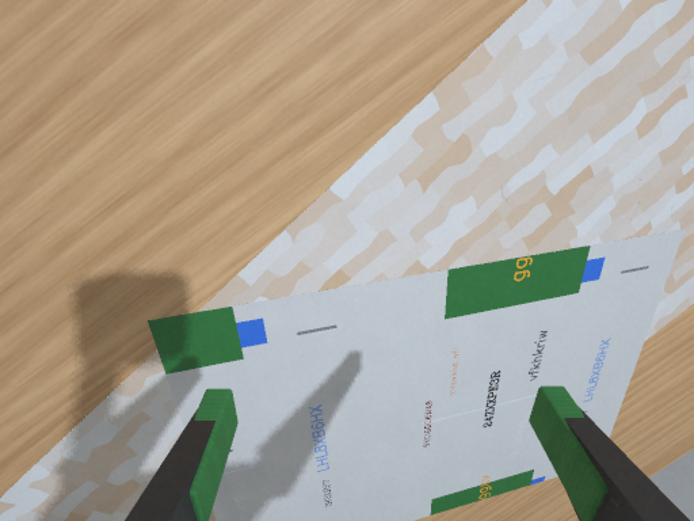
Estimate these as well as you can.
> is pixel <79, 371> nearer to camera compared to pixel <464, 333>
yep
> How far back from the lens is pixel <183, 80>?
0.132 m
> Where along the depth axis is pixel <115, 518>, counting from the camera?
0.209 m
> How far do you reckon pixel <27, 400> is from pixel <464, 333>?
0.216 m
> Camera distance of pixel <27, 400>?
0.168 m
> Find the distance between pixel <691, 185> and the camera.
0.208 m
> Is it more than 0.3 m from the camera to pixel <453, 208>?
nope
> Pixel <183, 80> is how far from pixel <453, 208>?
0.124 m
